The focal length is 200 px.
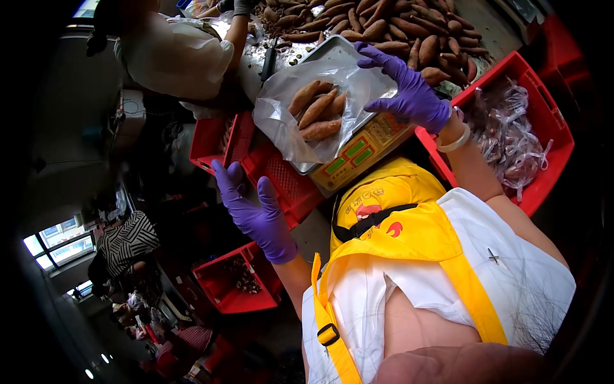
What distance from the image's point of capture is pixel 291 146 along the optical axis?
30.9cm

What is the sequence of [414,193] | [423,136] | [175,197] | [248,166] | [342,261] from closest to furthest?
[342,261]
[414,193]
[423,136]
[248,166]
[175,197]

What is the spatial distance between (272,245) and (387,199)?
0.217m

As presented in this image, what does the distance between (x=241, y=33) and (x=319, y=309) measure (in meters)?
0.705

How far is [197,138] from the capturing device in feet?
4.523

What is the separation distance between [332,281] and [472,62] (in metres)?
0.741

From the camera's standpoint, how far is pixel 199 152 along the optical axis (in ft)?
4.756

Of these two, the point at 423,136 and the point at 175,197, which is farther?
the point at 175,197

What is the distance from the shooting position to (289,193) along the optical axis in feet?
3.031

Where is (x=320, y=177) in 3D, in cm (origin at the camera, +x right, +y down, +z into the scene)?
(0.7, -4.2, 54.0)

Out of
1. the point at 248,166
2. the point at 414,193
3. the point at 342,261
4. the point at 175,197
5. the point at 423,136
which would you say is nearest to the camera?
the point at 342,261

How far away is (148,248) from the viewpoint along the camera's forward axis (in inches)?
36.58

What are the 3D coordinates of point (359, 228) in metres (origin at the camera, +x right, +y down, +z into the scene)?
(0.075, 0.065, 0.341)

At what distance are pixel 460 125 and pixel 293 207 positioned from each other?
0.770m

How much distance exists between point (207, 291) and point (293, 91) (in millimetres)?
1564

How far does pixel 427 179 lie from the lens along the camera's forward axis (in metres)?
0.376

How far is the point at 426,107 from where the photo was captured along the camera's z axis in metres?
0.227

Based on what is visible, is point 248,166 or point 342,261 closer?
point 342,261

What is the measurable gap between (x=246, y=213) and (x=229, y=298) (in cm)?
153.1

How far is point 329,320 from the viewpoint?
18.3cm

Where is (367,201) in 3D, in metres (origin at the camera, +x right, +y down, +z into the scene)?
(0.093, 0.017, 0.360)

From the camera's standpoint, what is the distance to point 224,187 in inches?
9.97
